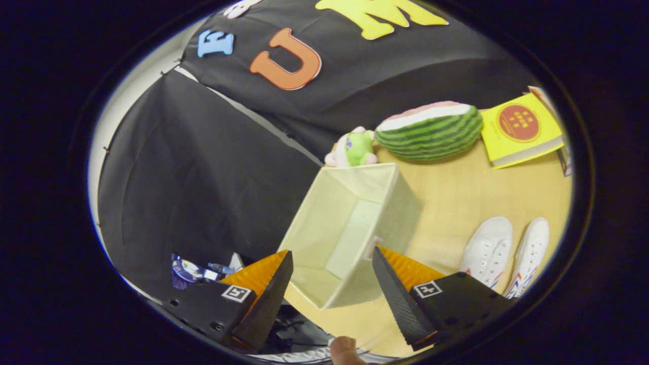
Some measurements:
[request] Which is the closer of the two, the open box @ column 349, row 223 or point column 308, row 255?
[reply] Point column 308, row 255 is closer.
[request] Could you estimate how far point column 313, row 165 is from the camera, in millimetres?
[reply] Close to 990 mm.
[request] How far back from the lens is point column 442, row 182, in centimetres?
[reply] About 30.5 cm.
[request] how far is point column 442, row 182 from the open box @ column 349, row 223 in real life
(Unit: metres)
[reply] It comes to 0.252 m.
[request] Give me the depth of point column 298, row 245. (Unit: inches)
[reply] Point column 298, row 245 sits about 12.4 in away.
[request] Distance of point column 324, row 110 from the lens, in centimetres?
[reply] I'd say 65.2 cm.
